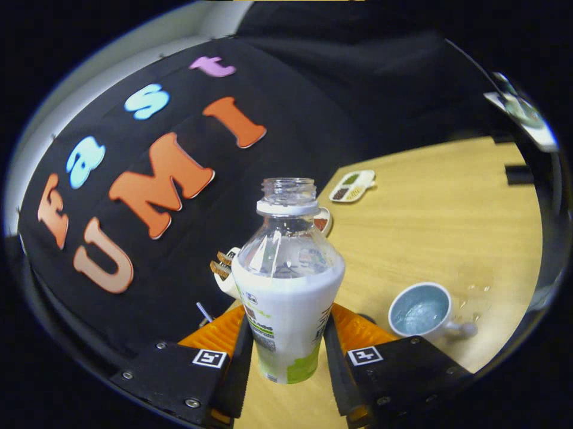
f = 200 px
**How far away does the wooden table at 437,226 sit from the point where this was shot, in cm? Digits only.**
28

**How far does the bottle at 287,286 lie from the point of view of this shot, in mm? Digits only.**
76

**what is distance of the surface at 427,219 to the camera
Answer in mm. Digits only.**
310

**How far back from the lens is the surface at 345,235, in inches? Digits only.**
19

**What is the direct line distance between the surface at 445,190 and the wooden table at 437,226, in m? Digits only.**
0.11

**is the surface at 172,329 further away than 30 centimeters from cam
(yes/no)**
Yes

